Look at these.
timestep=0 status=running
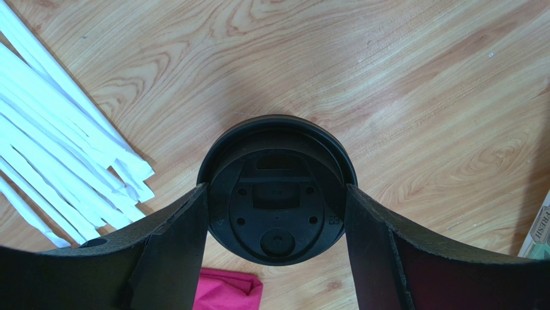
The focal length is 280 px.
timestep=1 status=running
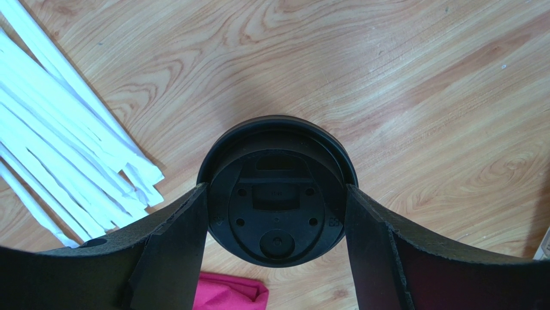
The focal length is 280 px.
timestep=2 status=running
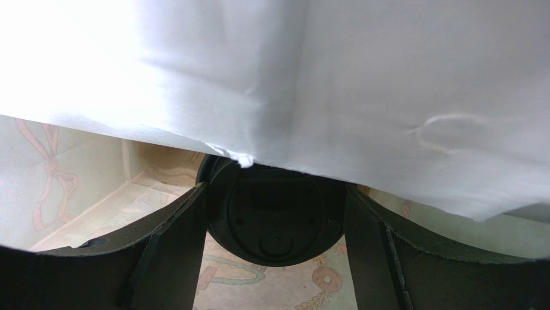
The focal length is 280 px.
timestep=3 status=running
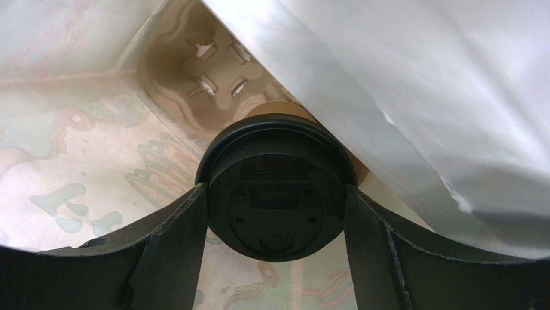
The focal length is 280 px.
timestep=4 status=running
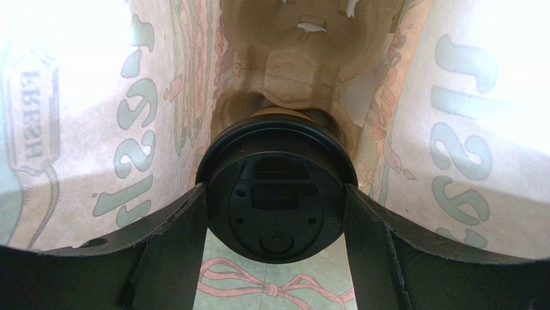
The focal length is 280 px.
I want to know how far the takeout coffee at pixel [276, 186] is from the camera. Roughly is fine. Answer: 14 cm
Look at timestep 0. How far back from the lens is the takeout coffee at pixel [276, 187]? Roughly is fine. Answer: 14 cm
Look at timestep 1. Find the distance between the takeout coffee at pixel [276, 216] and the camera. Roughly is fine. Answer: 14 cm
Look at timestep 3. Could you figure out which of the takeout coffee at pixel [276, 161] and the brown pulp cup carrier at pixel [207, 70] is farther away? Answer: the brown pulp cup carrier
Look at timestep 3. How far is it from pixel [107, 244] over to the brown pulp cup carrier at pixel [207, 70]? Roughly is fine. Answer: 18 cm
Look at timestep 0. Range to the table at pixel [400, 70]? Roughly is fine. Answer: 22 cm
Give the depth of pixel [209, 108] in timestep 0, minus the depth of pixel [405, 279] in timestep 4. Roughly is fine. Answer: 15 cm
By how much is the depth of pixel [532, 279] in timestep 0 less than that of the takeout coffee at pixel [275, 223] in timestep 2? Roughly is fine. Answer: 10 cm
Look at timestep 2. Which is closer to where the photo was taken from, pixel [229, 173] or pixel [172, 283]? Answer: pixel [172, 283]
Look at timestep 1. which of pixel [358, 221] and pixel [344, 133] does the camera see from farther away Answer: pixel [344, 133]
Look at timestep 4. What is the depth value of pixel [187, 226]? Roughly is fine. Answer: 11 cm
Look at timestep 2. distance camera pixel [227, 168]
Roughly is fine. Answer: 13 cm
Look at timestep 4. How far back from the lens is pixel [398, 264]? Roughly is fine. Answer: 8 cm
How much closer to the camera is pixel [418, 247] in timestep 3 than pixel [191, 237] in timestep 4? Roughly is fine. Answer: 4 cm
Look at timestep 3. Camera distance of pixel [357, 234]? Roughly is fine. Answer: 12 cm
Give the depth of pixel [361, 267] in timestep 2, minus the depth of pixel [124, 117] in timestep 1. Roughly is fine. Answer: -12 cm
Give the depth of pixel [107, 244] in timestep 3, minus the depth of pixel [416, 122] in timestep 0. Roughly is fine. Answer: -16 cm
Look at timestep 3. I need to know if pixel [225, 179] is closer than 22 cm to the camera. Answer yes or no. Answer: yes
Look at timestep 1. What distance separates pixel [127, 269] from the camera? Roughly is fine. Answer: 7 cm
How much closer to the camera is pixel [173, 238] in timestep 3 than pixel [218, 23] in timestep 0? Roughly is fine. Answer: 11 cm
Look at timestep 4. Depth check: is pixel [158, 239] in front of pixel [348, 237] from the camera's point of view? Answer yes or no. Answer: yes
